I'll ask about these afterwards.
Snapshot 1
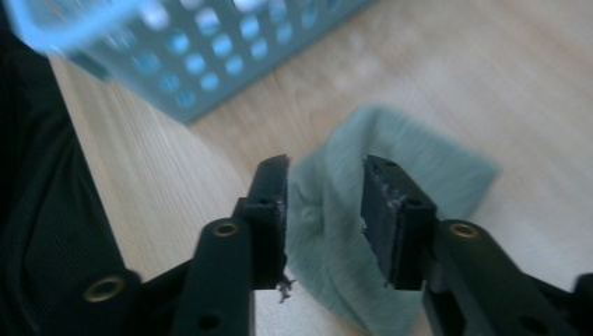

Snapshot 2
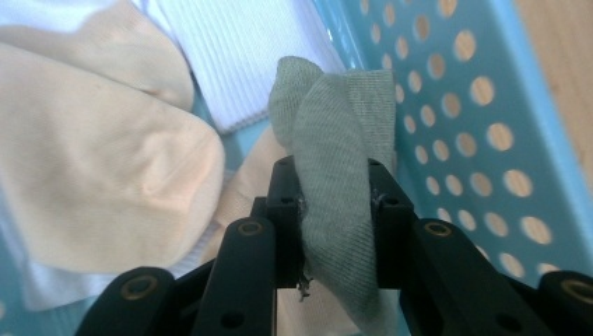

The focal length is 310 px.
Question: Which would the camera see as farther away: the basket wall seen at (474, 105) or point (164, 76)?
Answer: point (164, 76)

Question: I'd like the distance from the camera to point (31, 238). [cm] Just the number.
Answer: 11.6

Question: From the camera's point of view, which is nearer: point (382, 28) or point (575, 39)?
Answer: point (382, 28)

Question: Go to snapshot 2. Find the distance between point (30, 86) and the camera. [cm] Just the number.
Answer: 11.9

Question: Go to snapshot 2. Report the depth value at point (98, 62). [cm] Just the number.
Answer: 13.3

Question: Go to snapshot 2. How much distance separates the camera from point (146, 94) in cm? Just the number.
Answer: 13.1

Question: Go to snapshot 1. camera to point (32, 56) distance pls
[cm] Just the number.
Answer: 25.8

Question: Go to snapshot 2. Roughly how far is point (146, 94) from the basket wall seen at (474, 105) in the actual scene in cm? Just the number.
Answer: 12.7

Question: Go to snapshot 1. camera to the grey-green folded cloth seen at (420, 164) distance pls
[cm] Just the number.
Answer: 13.2

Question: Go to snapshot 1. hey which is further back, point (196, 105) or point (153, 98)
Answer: point (196, 105)

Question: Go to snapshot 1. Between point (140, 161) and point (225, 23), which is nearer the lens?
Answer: point (225, 23)

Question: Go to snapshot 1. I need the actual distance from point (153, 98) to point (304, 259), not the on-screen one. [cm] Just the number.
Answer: 10.0

